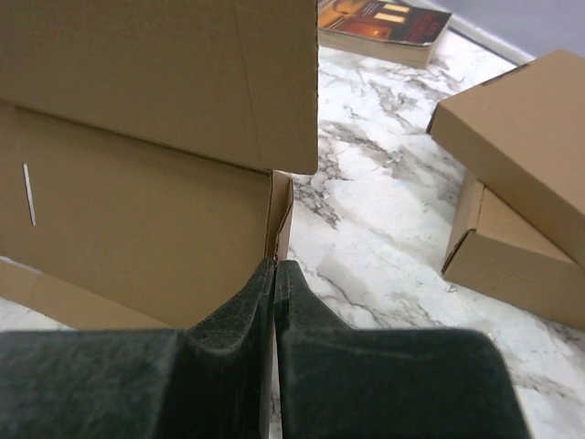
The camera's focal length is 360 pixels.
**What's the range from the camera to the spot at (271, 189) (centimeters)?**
About 18.8 centimeters from the camera.

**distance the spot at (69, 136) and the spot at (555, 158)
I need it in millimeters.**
Just about 311 millimeters.

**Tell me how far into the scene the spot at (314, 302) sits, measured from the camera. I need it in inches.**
The depth is 3.8 inches.

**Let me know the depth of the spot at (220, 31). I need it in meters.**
That's 0.121 meters.

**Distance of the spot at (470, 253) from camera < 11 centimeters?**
Nope.

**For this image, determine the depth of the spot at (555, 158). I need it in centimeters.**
Approximately 21.9 centimeters.

